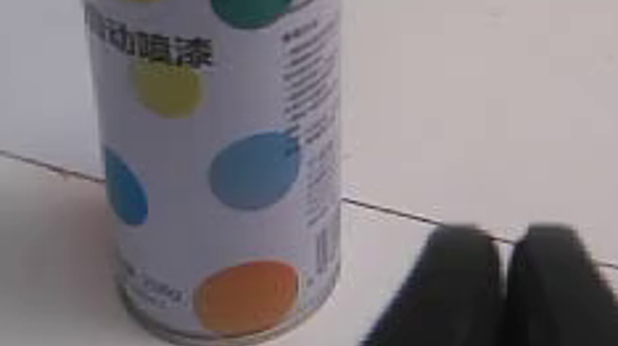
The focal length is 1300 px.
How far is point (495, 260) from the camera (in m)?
0.110
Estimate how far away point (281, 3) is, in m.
0.288
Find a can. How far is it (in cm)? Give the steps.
Location: (209, 91)
Edges: (87, 17), (343, 8)
Size in the image = sqrt((343 - 87)**2 + (17 - 8)**2) = 256 px
Real size ~ 5.8 cm
Depth = focal length * real size / size in the image = 1300 * 5.8 / 256 = 29.5 cm
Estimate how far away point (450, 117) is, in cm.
43.0
